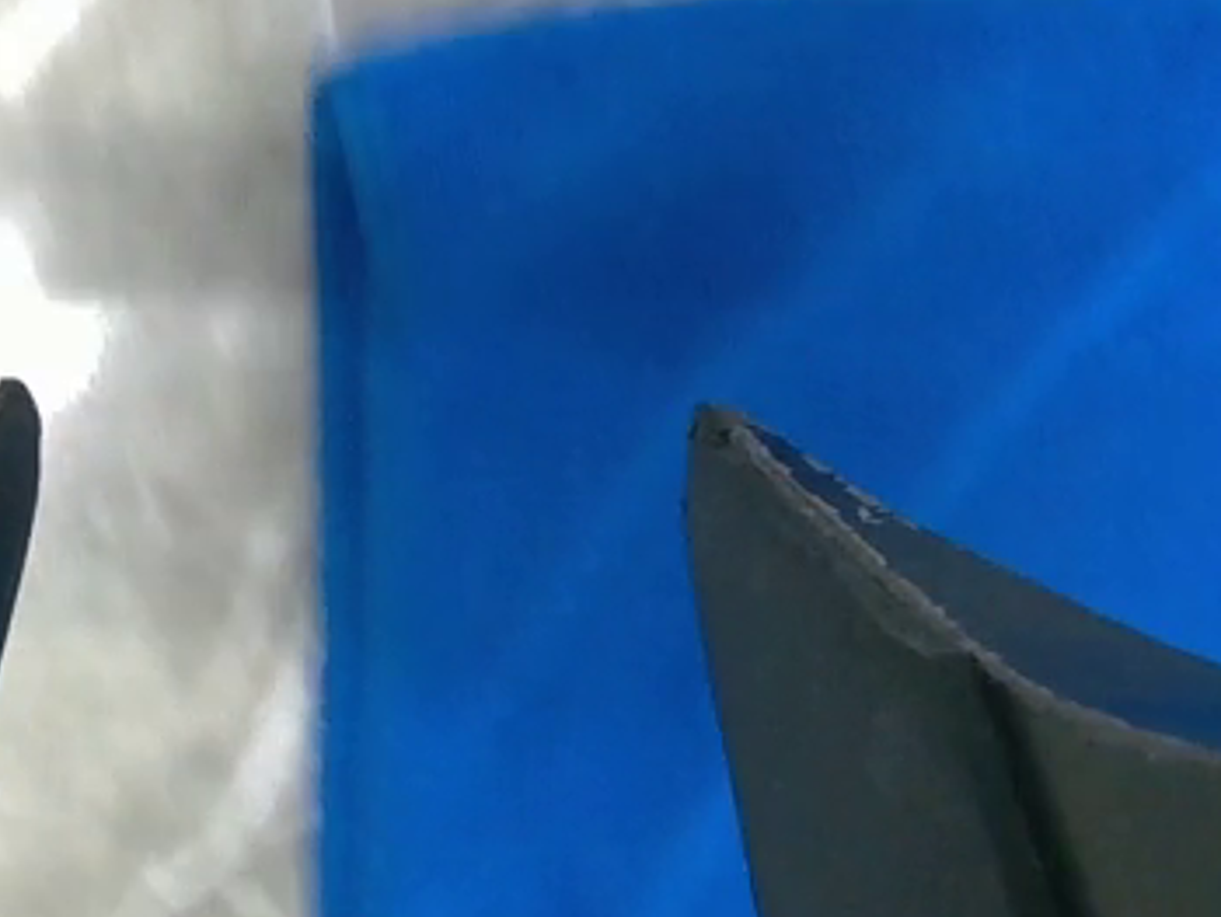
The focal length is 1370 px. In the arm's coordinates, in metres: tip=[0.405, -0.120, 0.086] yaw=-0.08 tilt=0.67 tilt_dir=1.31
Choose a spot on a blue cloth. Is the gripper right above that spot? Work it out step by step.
Blue cloth: pixel (1139, 284)
Where the gripper would land: (313, 277)
Gap right in the picture ~ 0.141 m
Gap up in the picture ~ -0.003 m
Picture right, in the arm's axes = (cos(yaw), sin(yaw)) = (cos(-0.08), sin(-0.08)) = (0.997, -0.080)
Picture up, in the arm's axes = (-sin(yaw), cos(yaw)) = (0.080, 0.997)
Move = gap right * picture right + gap up * picture up = 0.141 * (0.997, -0.080) + (-0.003) * (0.080, 0.997) = (0.140, -0.014) m
Target = tip + move = (0.405, -0.120) + (0.140, -0.014) = (0.545, -0.134) m
Length of the move = sqrt(0.140**2 + (-0.014)**2) = 0.141 m
Lined up (within 0.02 m)? 0.141 >= 0.02, so no
